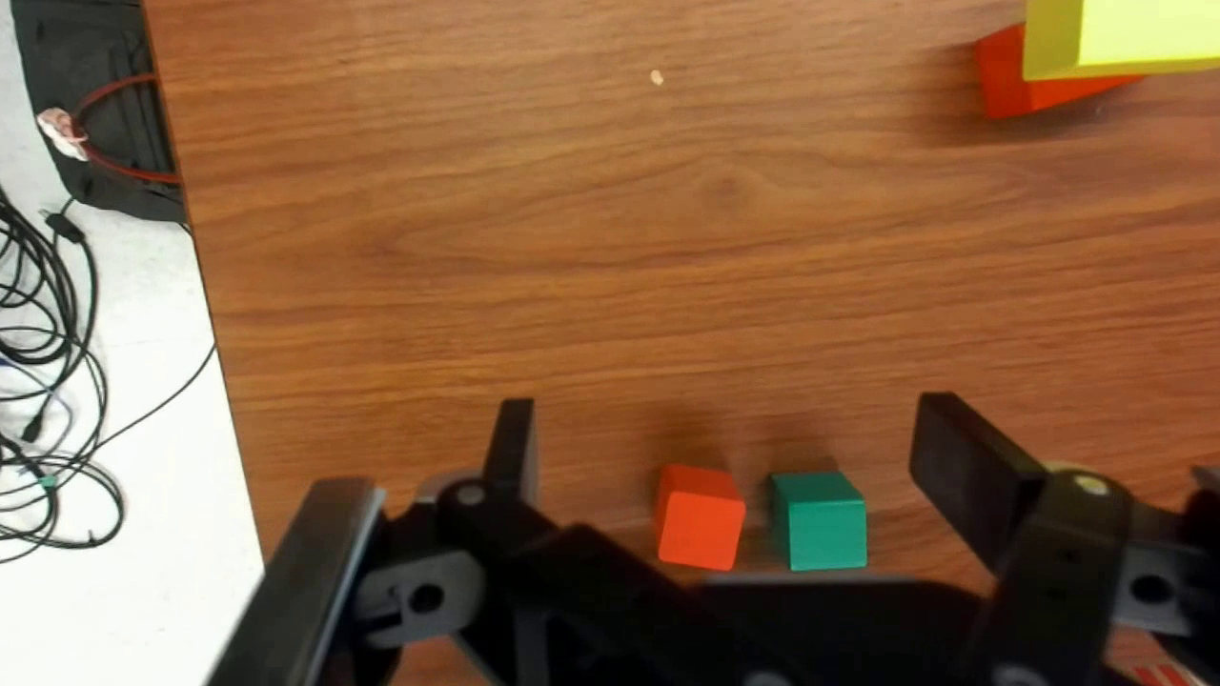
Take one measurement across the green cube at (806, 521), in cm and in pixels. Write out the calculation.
Physical size ≈ 3.7 cm
Edge pixels: (770, 523), (867, 519)
Apparent size = √((867 − 770)² + (523 − 519)²) = 97 px
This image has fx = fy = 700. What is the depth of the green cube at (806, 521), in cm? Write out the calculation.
Distance from the camera = focal length × physical size ÷ apparent size = 700 × 3.7 ÷ 97 = 26.7 cm
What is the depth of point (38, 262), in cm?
104.0
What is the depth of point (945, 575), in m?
0.304
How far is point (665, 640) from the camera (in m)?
0.075
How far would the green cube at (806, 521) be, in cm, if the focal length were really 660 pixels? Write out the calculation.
Distance from the camera = focal length × physical size ÷ apparent size = 660 × 3.7 ÷ 97 = 25.2 cm
